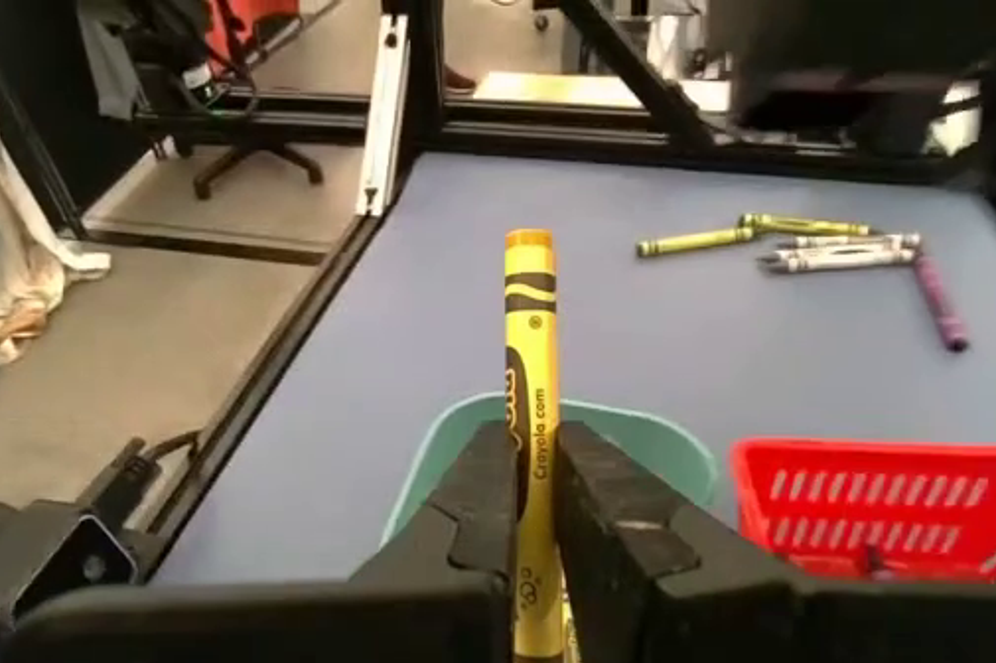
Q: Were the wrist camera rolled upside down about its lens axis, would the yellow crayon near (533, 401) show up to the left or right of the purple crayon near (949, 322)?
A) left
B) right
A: B
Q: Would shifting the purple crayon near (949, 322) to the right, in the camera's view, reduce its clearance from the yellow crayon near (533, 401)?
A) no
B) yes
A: A
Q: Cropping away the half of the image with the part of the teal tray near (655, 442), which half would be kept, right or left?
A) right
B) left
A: B
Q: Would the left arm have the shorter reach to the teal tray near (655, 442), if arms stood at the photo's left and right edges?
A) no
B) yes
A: A
